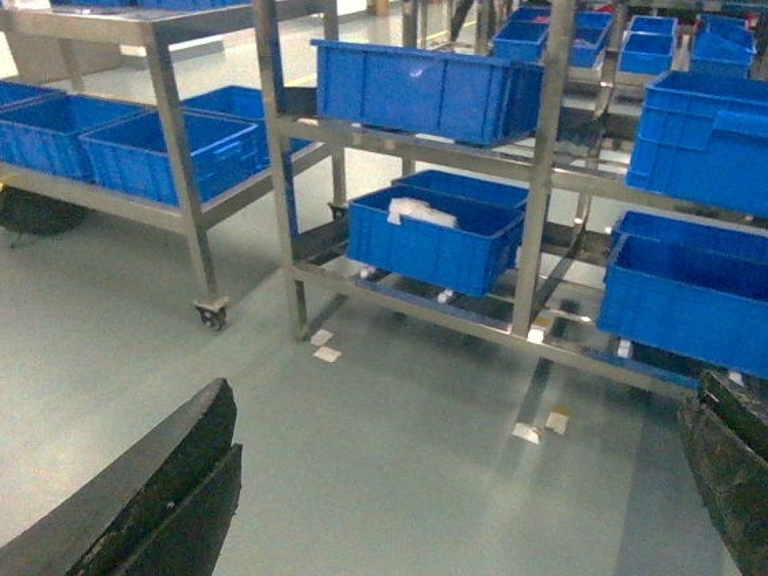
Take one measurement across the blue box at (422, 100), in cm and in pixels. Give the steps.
Real span ≈ 16.8 cm
Edge pixels: (419, 132), (428, 51)
Apparent span = √((428 − 419)² + (132 − 51)²) = 81 px
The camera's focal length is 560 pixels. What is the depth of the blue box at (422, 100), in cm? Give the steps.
Depth = focal length × real span ÷ apparent span = 560 × 16.8 ÷ 81 = 116.1 cm
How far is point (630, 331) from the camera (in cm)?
128.4
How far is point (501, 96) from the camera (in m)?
1.13
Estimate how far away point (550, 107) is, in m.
1.01
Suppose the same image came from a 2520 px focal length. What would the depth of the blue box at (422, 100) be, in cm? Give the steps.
Depth = focal length × real span ÷ apparent span = 2520 × 16.8 ÷ 81 = 522.7 cm
